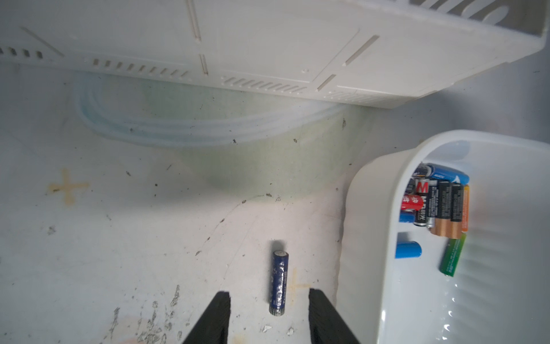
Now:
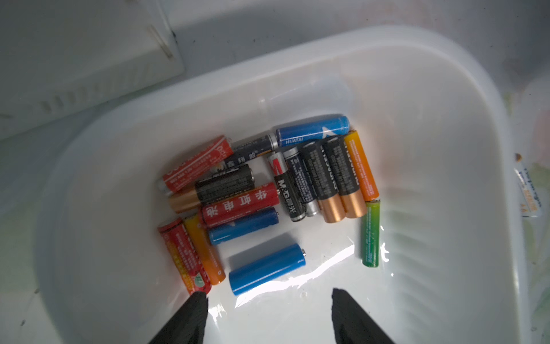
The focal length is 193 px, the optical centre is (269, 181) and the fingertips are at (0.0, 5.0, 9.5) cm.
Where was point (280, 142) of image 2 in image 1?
[432, 174]
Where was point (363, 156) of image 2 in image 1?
[467, 202]
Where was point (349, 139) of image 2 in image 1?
[464, 189]
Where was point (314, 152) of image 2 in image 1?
[449, 187]
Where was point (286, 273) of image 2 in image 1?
[408, 256]
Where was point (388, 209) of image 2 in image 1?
[470, 242]
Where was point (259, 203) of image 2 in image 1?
[412, 204]
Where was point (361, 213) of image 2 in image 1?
[456, 237]
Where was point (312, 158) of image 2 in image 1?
[447, 191]
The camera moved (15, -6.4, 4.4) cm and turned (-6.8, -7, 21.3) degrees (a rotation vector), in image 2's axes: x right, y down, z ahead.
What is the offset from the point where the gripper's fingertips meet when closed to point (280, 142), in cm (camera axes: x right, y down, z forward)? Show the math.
Match in image 1: (432, 174)
Lens distortion: small
With the camera's turn undone = (432, 174) rotated by (6.8, 7, -21.3) degrees = (462, 76)
Disparity in x = 462 - 280 = 182 px
Pixels from centre = 462 - 269 = 193 px
Depth = (focal length * move right - pixels from centre * move ahead) / disparity = (193 * 15 - 193 * 4.4) / 182 = (2895 - 849.2) / 182 = 2045.8 / 182 = 11.2 cm
Right of the camera = (x - centre x) * depth / focal length = (280 - 269) * 11.2 / 193 = 0.6 cm
Down from the camera = (y - centre y) * depth / focal length = (142 - 181) * 11.2 / 193 = -2.3 cm
From the fingertips = (right, down, depth) - fingertips = (0.6, -2.3, 11.2) - (0.0, 5.0, 9.5) = (0.6, -7.3, 1.7) cm
Is that point where the fingertips would close? no
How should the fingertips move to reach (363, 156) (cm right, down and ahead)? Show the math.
Match in image 1: (467, 202)
Lens distortion: small
With the camera's turn undone = (467, 202) rotated by (6.8, 7, -21.3) degrees = (515, 90)
Disparity in x = 515 - 363 = 152 px
Pixels from centre = 515 - 269 = 246 px
Depth = (focal length * move right - pixels from centre * move ahead) / disparity = (193 * 15 - 246 * 4.4) / 152 = (2895 - 1082.4) / 152 = 1812.6 / 152 = 11.9 cm
Right of the camera = (x - centre x) * depth / focal length = (363 - 269) * 11.9 / 193 = 5.8 cm
Down from the camera = (y - centre y) * depth / focal length = (156 - 181) * 11.9 / 193 = -1.5 cm
From the fingertips = (right, down, depth) - fingertips = (5.8, -1.5, 11.9) - (0.0, 5.0, 9.5) = (5.8, -6.5, 2.4) cm
Is that point where the fingertips would close? no
